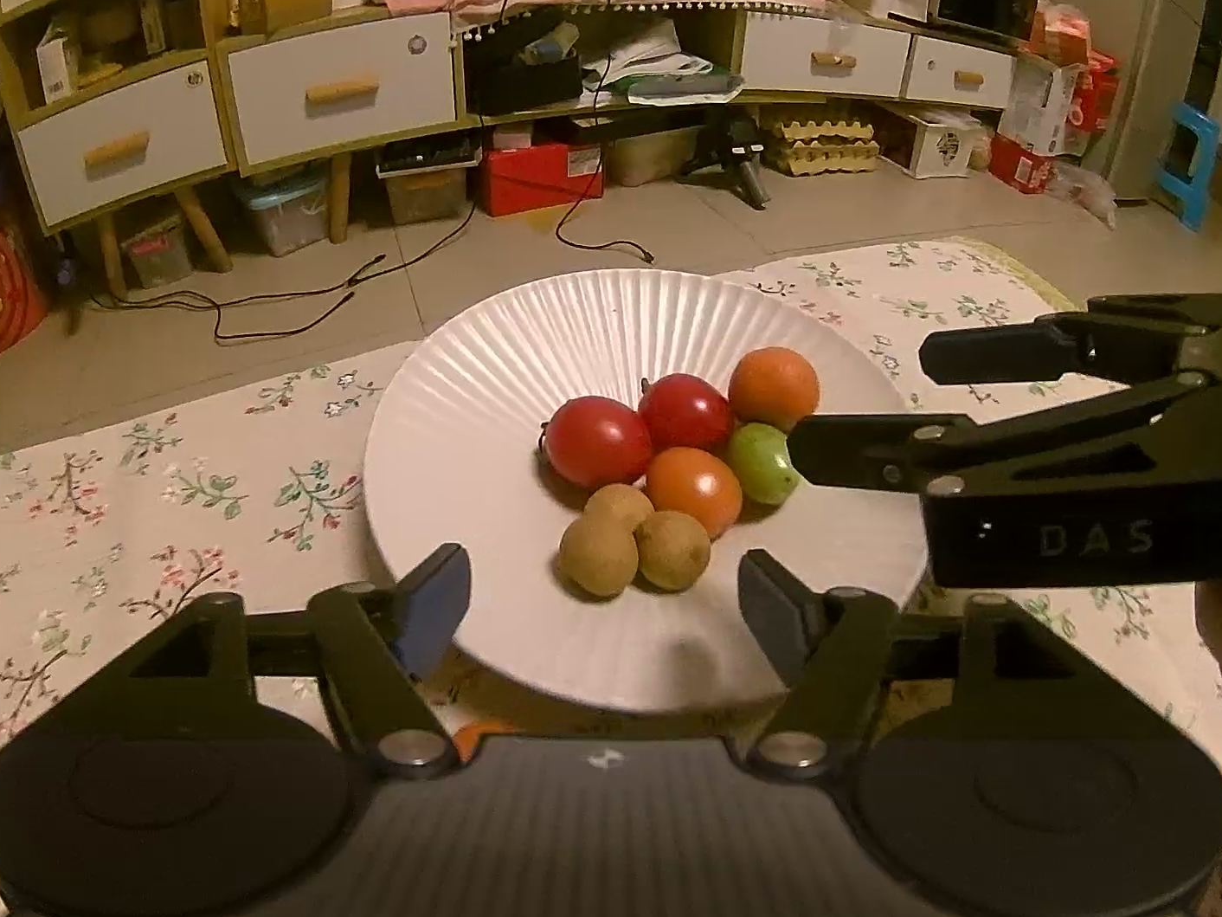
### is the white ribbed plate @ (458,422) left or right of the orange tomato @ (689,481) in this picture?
left

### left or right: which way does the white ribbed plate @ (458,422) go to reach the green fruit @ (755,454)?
right

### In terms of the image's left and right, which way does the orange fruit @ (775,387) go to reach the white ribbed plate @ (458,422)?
left

